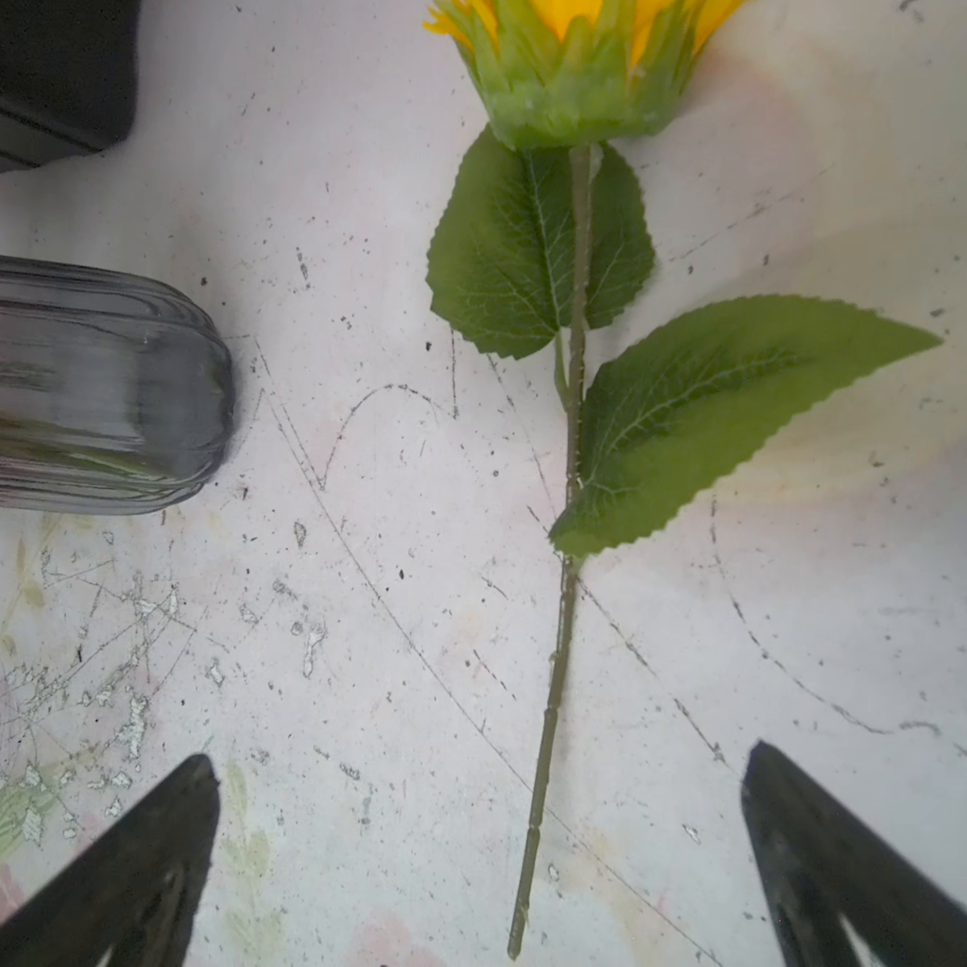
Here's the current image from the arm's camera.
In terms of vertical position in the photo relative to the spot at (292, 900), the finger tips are further up.
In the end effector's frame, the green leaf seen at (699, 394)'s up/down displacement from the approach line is 5 cm up.
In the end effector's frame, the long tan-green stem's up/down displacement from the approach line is 8 cm up.
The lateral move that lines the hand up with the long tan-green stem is 3 cm right.
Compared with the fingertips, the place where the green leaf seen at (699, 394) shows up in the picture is higher.
